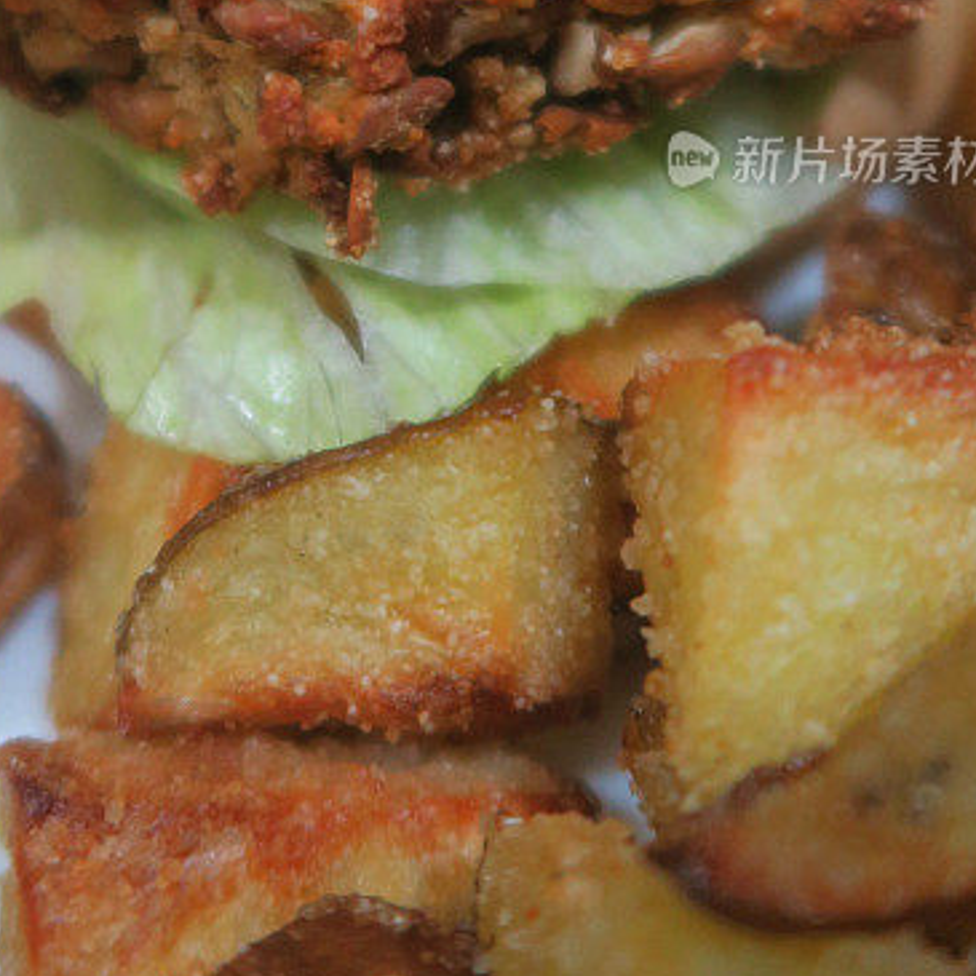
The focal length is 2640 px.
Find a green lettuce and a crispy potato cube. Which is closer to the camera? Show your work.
Green lettuce: at (271, 266), depth ≈ 21.8 cm
Crispy potato cube: at (207, 873), depth ≈ 17.4 cm
Depths: 17.4 < 21.8
Closer to the camera: crispy potato cube
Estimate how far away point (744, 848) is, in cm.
15.6
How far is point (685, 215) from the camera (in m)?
0.216
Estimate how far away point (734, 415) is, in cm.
16.6
